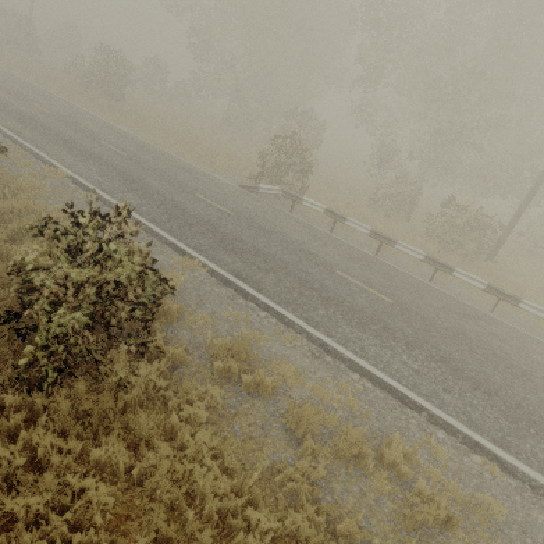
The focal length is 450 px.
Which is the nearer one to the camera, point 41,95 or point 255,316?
point 255,316

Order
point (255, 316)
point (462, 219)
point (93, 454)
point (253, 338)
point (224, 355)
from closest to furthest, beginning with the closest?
point (93, 454)
point (224, 355)
point (253, 338)
point (255, 316)
point (462, 219)

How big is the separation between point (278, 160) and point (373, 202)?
6418 mm

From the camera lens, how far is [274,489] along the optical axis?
6.10m

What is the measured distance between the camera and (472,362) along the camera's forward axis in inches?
433

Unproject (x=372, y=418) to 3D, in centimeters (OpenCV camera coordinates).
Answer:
(169, 256, 815)

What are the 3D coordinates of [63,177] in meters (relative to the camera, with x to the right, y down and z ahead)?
(-6.62, -3.01, 13.28)

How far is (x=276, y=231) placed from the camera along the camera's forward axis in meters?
14.9

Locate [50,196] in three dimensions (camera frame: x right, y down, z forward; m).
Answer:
(-6.21, -2.12, 11.71)

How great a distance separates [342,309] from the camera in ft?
36.8

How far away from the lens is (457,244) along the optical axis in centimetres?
2020

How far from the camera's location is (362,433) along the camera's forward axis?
22.3ft

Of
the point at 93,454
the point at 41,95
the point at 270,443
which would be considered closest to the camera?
the point at 93,454

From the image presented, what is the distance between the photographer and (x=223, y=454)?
6.32 meters

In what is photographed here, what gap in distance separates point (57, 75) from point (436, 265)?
28842 millimetres

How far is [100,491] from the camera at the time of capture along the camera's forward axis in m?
4.47

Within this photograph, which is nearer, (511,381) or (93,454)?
(93,454)

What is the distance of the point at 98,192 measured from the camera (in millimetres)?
13020

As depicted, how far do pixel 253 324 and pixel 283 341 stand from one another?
28.0 inches

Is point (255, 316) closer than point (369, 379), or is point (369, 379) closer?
point (369, 379)

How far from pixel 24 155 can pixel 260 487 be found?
13.3 meters

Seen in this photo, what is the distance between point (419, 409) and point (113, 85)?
2872 centimetres
